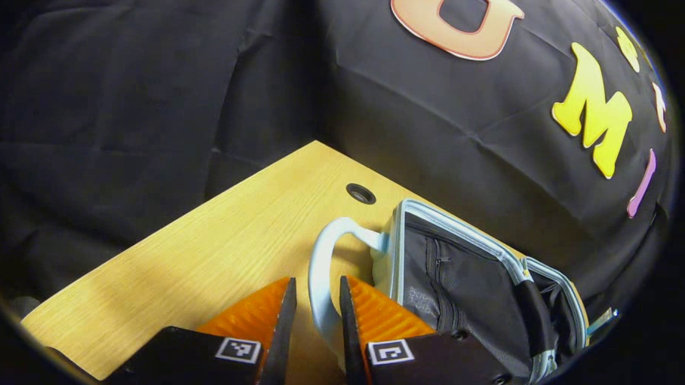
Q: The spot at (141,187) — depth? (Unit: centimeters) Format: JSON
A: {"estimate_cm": 39.0}
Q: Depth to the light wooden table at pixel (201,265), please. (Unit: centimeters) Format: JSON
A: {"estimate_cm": 14.7}
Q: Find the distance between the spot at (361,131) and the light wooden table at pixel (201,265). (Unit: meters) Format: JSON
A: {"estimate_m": 0.401}
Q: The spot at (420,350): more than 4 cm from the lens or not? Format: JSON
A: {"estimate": true}
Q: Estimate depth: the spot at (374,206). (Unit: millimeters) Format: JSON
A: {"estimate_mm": 362}
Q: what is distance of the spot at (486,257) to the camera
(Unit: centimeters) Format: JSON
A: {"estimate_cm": 25.5}
